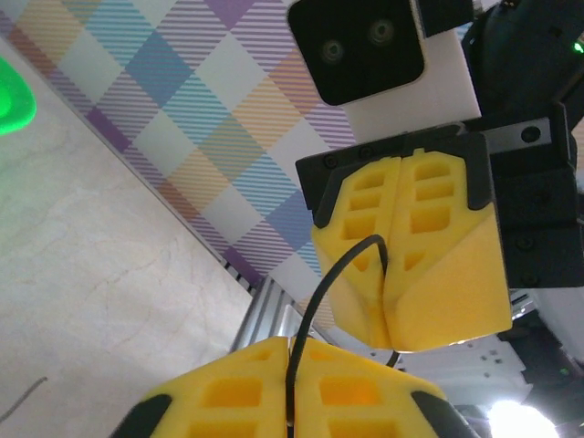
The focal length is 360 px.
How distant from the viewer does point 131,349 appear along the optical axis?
0.381 metres

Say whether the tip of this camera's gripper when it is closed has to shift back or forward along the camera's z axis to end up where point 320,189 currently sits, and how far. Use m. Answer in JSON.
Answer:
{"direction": "forward", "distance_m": 0.063}

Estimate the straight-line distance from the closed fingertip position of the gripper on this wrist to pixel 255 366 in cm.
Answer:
2.1

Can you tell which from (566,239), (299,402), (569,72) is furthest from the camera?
(569,72)

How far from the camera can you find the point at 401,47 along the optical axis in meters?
0.125

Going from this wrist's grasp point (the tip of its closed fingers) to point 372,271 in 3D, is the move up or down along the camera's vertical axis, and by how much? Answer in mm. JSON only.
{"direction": "up", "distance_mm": 23}

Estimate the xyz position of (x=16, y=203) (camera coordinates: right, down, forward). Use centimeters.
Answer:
(-29.0, -1.8, 38.0)

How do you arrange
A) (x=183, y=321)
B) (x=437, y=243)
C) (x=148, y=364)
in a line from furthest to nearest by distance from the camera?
(x=183, y=321) → (x=148, y=364) → (x=437, y=243)

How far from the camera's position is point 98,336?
14.17 inches

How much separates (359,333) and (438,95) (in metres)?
0.099

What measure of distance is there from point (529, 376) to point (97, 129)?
73.1 cm

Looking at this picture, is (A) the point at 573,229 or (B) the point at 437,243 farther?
(A) the point at 573,229

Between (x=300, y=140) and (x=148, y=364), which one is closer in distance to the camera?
(x=148, y=364)

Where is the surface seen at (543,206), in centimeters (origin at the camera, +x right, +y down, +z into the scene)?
(9.2, -0.5, 12.7)

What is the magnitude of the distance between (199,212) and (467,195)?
0.621m

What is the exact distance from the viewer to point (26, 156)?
0.428m

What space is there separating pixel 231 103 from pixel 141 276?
1.036 feet

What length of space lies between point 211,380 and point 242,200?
59.4 centimetres

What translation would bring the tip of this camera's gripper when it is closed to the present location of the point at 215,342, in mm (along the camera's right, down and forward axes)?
(-96, 130, 389)

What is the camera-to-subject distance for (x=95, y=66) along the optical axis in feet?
1.979

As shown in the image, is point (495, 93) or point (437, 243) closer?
point (437, 243)

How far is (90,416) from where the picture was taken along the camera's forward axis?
0.310 meters

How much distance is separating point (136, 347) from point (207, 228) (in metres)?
0.326

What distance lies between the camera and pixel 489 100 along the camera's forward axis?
18.3 centimetres

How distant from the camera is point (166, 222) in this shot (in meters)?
0.560

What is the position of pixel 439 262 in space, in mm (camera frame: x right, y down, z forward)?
(34, 9, 80)

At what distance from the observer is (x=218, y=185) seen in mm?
652
